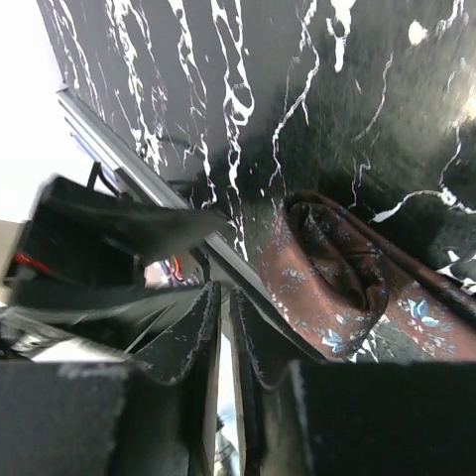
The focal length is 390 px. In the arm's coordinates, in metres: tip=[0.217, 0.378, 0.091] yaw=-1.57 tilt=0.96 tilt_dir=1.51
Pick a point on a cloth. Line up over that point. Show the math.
Cloth: at (338, 280)
Going straight down, the gripper lands at: (299, 248)
Error right in the picture ≈ 0.019 m
Error up in the picture ≈ -0.006 m
Picture right, in the arm's axes = (cos(yaw), sin(yaw)) = (cos(-1.57), sin(-1.57)) = (0.001, -1.000)
Picture up, in the arm's axes = (-sin(yaw), cos(yaw)) = (1.000, 0.001)
Move = error right × picture right + error up × picture up = 0.019 × (0.001, -1.000) + (-0.006) × (1.000, 0.001) = (-0.006, -0.019) m
Target = tip + move = (0.217, 0.378) + (-0.006, -0.019) = (0.211, 0.359) m
Length of the move = √((-0.006)² + (-0.019)²) = 0.01992 m
Already lined up (within 0.02 m)? 0.01992 < 0.02, so yes
